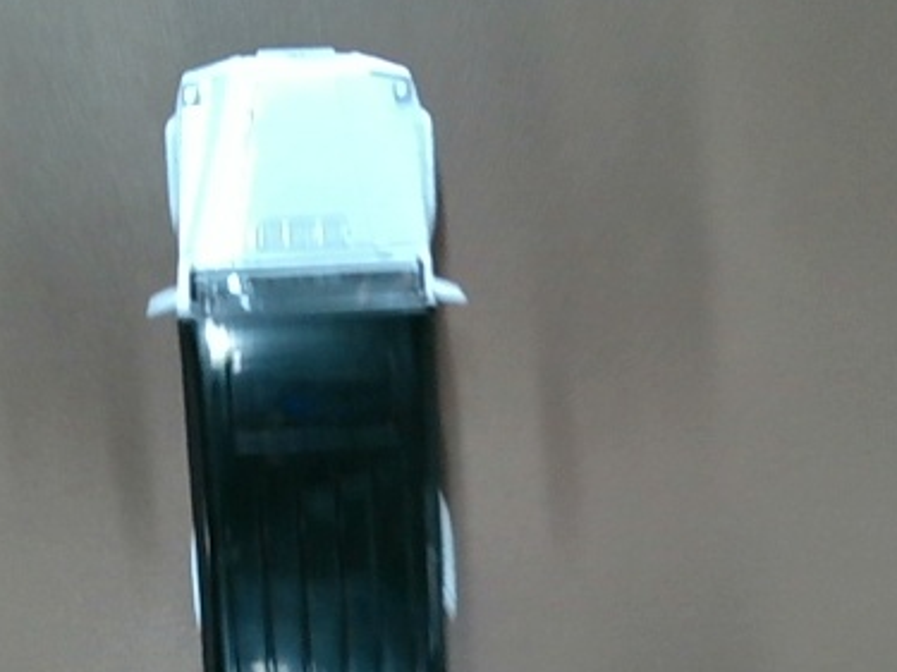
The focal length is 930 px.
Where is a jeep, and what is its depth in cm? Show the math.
Pixel: (314, 484)
Edge pixels: (186, 416), (439, 378)
Span in pixels = √((439 − 186)² + (416 − 378)²) = 256 px
True span ≈ 4.6 cm
Depth = focal length × true span / span in pixels = 930 × 4.6 / 256 = 16.7 cm
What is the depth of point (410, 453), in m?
0.168
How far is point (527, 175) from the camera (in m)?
0.199
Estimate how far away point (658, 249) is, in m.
0.203
